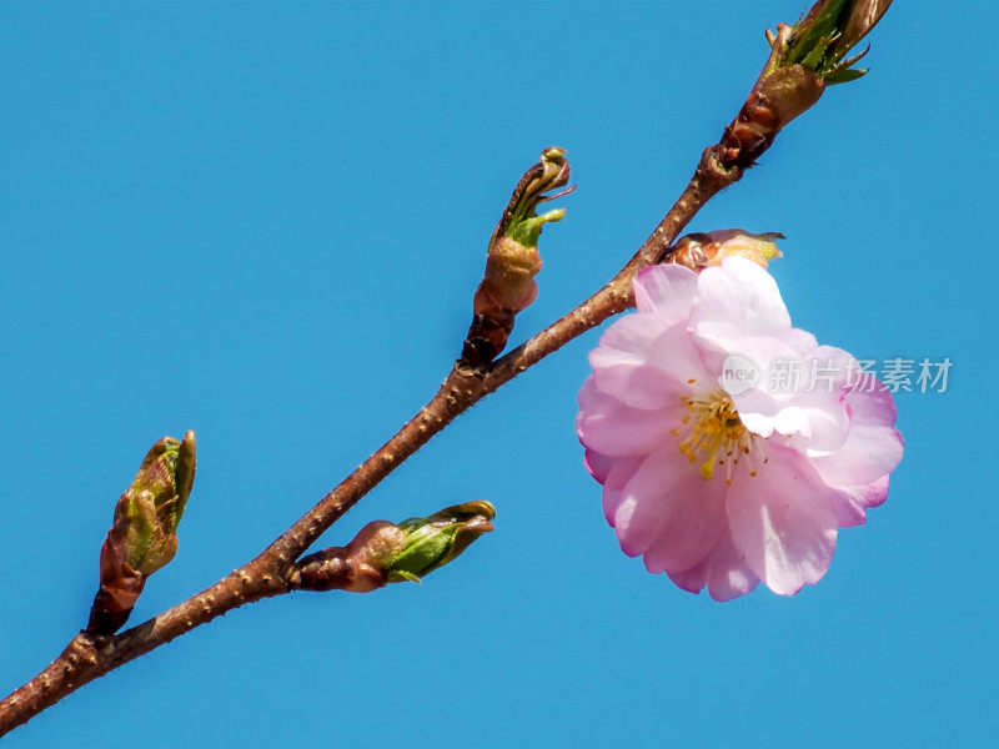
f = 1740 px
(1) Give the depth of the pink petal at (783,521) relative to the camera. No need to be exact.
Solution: Maybe 7 in.
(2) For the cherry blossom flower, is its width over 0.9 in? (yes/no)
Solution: Yes
